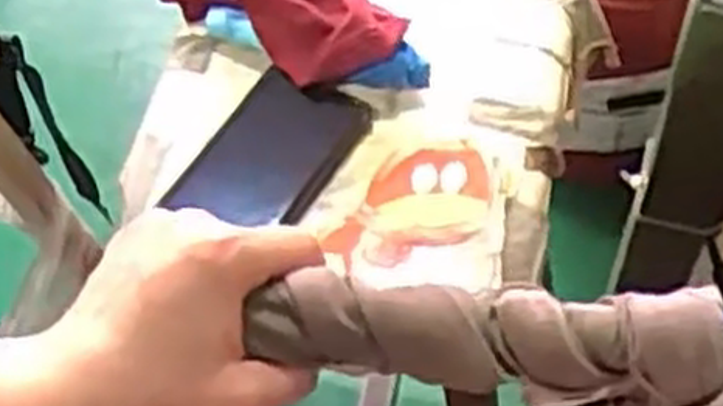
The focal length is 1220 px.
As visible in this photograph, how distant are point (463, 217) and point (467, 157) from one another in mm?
48

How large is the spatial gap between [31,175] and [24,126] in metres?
0.037

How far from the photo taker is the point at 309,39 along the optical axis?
762mm

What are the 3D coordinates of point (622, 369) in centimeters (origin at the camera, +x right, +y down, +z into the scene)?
(8.8, 5.6, 41.6)

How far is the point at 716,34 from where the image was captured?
0.762m

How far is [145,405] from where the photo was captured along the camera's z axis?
40.8 cm

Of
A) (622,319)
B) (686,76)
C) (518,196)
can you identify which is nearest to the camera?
(622,319)

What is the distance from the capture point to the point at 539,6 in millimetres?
801

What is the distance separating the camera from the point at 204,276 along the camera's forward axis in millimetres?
410

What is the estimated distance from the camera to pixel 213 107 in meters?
0.772

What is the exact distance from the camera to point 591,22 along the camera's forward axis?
836 mm

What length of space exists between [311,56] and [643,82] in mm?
711

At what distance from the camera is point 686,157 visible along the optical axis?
34.79 inches

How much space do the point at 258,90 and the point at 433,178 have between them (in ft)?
0.435

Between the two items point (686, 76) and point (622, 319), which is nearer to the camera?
point (622, 319)

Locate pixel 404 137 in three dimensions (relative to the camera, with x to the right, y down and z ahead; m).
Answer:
(0.026, -0.041, 0.757)

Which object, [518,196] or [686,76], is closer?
[518,196]

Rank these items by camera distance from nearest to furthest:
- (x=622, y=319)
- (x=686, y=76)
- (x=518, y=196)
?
(x=622, y=319) → (x=518, y=196) → (x=686, y=76)

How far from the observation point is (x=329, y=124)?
788mm

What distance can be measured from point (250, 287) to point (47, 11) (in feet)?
4.626

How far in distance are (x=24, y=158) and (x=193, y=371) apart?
520 millimetres

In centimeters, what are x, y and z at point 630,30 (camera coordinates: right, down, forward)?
(28.5, -18.4, 129.5)
